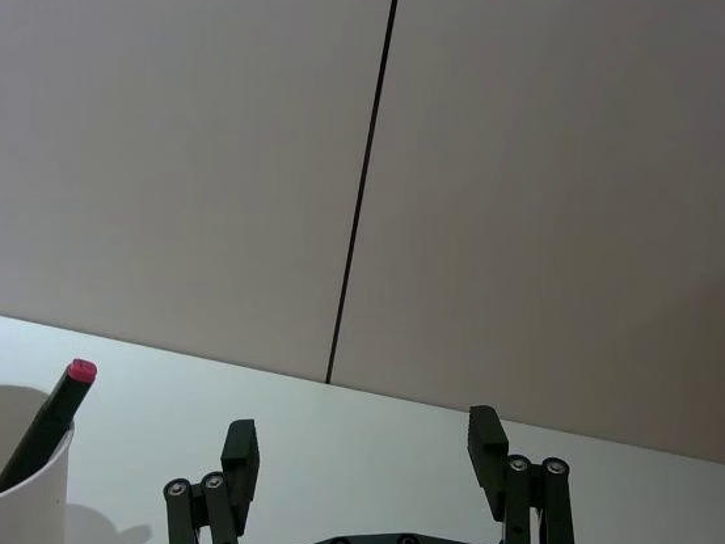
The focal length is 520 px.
camera range to pixel (x=629, y=105): 14.8 inches
distance camera to pixel (x=98, y=185): 17.8 inches
farther of pixel (x=577, y=260) and pixel (x=557, y=77): Pixel (x=577, y=260)
